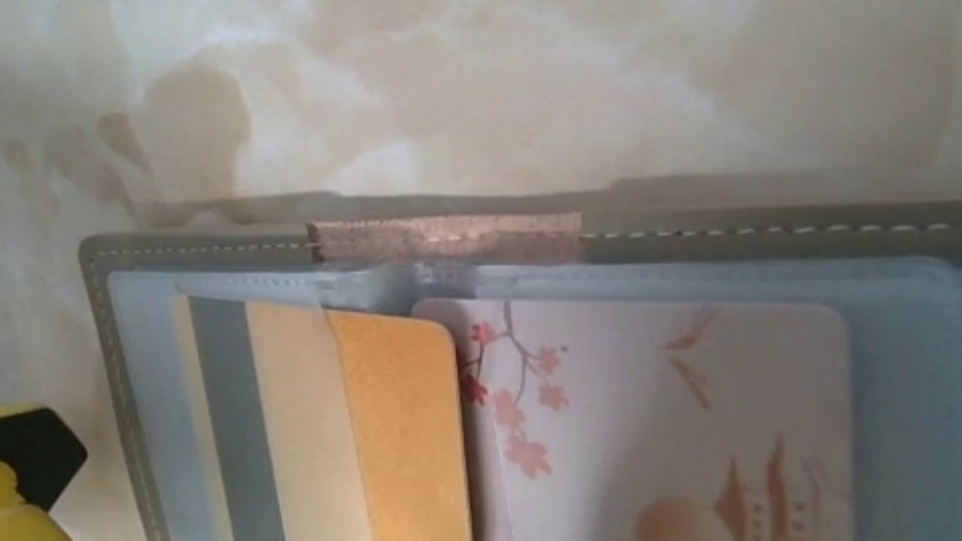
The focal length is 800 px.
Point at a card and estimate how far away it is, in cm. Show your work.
Pixel: (661, 446)
Edges: (476, 495), (851, 495)
Span in pixels = 851 - 476 = 375 px
Real span: about 4.2 cm
Distance = focal length * real span / span in pixels = 800 * 4.2 / 375 = 9.0 cm
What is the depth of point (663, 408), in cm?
8.4
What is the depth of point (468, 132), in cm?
10.2
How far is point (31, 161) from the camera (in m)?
0.16
